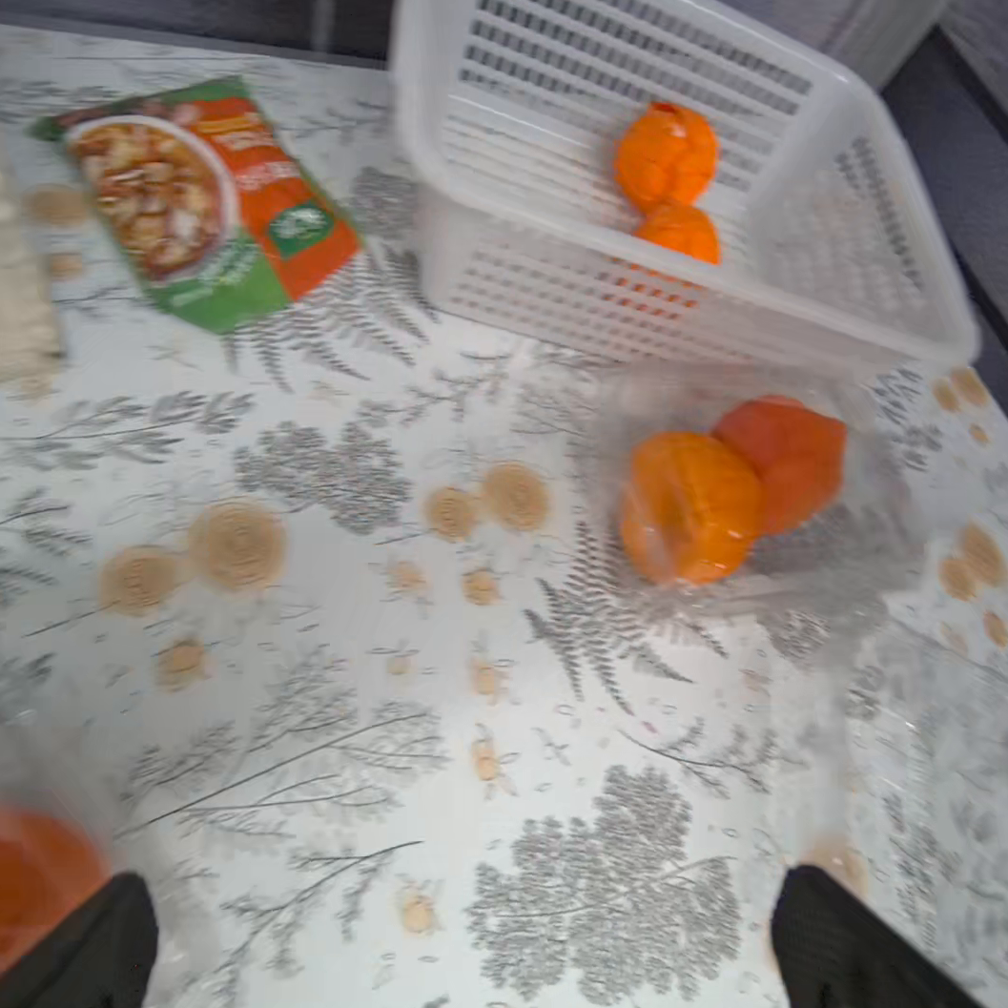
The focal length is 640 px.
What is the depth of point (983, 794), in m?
0.37
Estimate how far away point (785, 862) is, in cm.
31.2
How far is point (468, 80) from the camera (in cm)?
45.0
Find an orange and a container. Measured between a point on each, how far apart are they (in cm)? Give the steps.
Orange: pixel (692, 485), depth ≈ 31.1 cm
Container: pixel (540, 52), depth ≈ 43.6 cm
Gap across the image ≈ 28.9 cm
Depth gap = 43.6 − 31.1 = 12.5 cm
Straight-line distance = √(gap across the image² + depth gap²) = √(28.9² + 12.5²) = 31.5 cm
